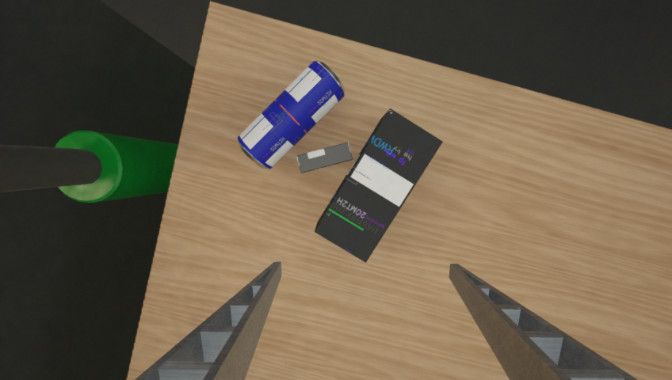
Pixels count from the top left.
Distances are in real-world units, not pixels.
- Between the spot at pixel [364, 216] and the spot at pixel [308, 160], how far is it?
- around 98 millimetres
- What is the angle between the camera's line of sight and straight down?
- around 4°
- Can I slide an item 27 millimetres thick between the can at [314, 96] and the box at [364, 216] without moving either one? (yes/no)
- yes
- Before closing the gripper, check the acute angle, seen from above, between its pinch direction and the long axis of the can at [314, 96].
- around 44°
